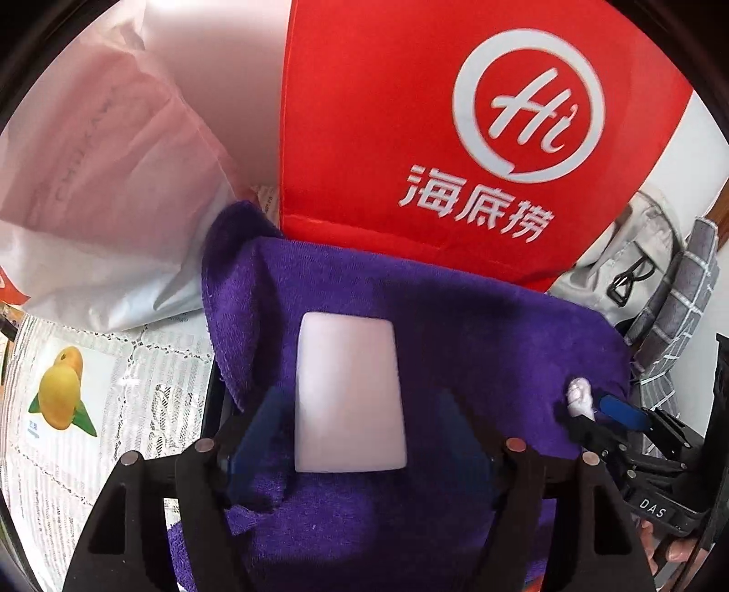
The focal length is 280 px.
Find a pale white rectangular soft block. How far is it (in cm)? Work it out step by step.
Pixel: (349, 401)
Edges: (295, 392), (400, 392)
Size in pixels = 400 − 295 = 105 px
Actual size ≈ 5.0 cm
Depth = focal length × actual size ÷ size in pixels = 280 × 5.0 ÷ 105 = 13.3 cm
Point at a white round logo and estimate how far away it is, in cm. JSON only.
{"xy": [464, 99], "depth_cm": 8.6}
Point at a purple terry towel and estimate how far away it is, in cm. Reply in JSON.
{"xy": [456, 310], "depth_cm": 19.2}
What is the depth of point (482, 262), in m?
0.175
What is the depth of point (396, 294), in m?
0.181
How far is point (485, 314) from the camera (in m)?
0.197
